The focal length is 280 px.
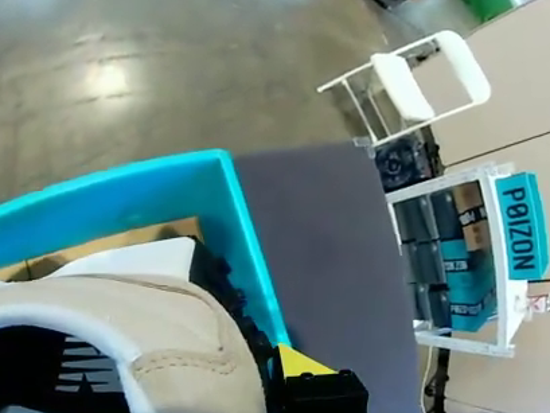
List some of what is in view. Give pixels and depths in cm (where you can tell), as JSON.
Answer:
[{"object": "blue wall", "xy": [77, 201], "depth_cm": 16.7}, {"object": "collar", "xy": [168, 355]}]

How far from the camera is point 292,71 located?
1.517 metres

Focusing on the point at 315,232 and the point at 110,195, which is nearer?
the point at 110,195

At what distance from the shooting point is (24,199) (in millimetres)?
134

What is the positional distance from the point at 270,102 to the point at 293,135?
207 millimetres

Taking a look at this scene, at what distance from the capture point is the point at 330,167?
17.07 inches

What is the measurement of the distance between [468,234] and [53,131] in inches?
71.78

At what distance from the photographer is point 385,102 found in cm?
184.2

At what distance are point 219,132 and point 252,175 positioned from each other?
3.051 feet

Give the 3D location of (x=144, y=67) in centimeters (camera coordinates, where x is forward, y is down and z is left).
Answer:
(114.2, -68.7, 60.4)

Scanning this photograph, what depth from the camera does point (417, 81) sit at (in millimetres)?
1985

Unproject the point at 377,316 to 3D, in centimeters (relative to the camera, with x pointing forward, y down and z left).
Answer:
(41.3, 17.3, -16.9)

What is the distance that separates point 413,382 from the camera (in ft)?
1.386

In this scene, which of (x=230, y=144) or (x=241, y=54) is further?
(x=241, y=54)

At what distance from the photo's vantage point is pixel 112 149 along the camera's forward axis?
1002mm

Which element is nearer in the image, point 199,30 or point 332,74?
point 199,30

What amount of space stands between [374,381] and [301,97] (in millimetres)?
1427

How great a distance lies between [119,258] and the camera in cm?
10.1
